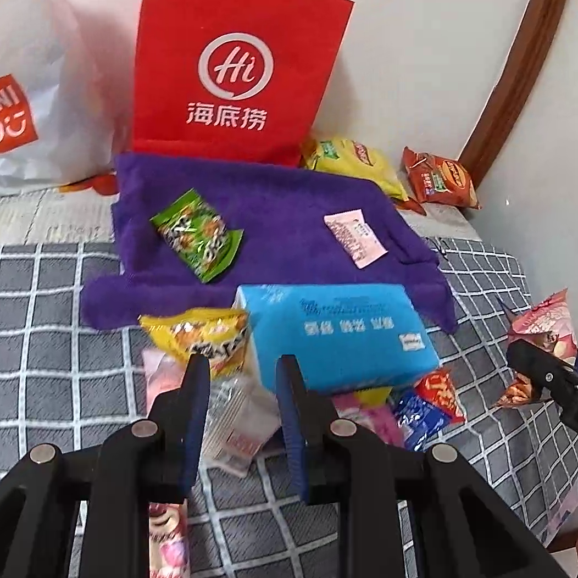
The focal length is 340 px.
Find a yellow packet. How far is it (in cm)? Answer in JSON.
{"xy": [212, 332], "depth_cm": 20.2}
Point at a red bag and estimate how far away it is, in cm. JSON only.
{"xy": [236, 52], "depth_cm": 31.1}
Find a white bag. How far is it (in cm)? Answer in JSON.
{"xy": [1, 92], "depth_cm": 23.6}
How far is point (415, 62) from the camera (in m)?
0.440
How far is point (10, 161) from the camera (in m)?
0.299
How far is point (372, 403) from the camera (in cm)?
22.4
